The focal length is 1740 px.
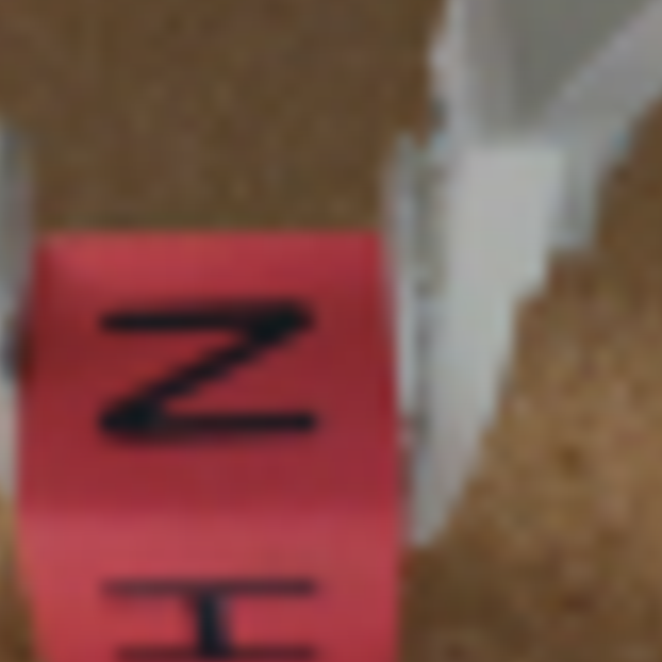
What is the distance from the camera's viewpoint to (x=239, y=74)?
1.153ft

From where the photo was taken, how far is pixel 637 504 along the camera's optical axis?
0.219m

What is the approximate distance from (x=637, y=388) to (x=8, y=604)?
9.7 centimetres

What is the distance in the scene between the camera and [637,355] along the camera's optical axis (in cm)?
25.4

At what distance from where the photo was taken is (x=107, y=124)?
32.7cm

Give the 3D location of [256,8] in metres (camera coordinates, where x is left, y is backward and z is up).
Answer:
(0.016, -0.387, 0.071)

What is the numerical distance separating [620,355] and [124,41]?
15.5cm

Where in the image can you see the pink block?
(206, 471)

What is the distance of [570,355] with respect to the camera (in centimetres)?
25.2

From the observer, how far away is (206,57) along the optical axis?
0.358m

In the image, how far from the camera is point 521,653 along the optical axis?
0.629 feet

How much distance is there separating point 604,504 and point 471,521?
0.018 metres

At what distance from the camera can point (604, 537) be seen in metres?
0.212

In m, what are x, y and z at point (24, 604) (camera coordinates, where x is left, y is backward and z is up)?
(0.035, -0.195, -0.031)
